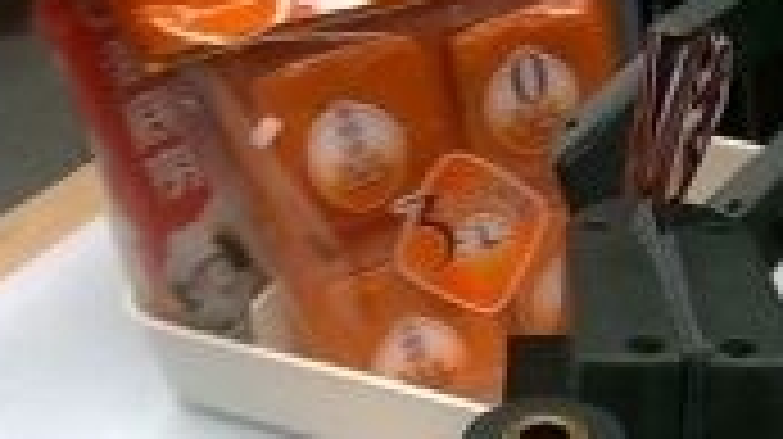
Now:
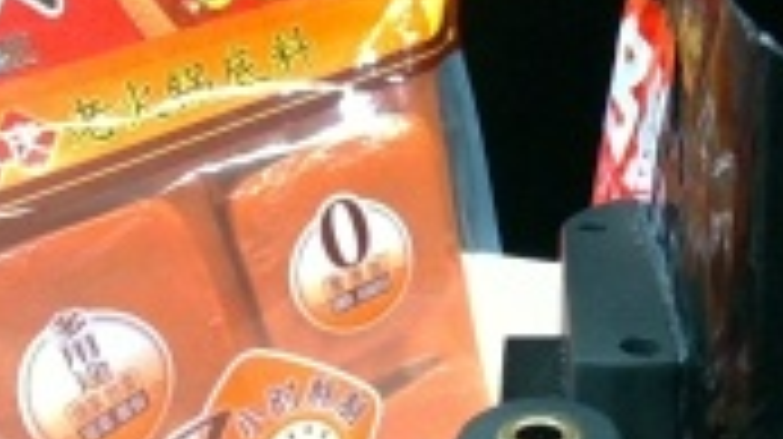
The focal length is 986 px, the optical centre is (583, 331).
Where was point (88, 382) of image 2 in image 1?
[351, 152]
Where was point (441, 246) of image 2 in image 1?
hidden
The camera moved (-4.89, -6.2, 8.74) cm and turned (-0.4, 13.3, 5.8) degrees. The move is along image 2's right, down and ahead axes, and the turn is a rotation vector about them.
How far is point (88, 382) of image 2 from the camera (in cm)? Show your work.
In image 1: (351, 152)
Lens distortion: small
Corrected for the turn = (351, 152) rotated by (0.4, -13.3, -5.8) degrees = (71, 167)
Shift in y = 167 - 382 = -215 px
Pixels from centre = 167 - 331 = -164 px
Depth = (focal length · move down - pixels from centre · move ahead) / shift = (986 · (-6.2) - (-164) · 8.74) / (-215) = (-6113.2 - (-1433.36)) / (-215) = -4679.84 / (-215) = 21.8 cm
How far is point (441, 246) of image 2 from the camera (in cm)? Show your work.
In image 1: hidden, so can't triangulate
Depth by eye ≈ 27.4 cm
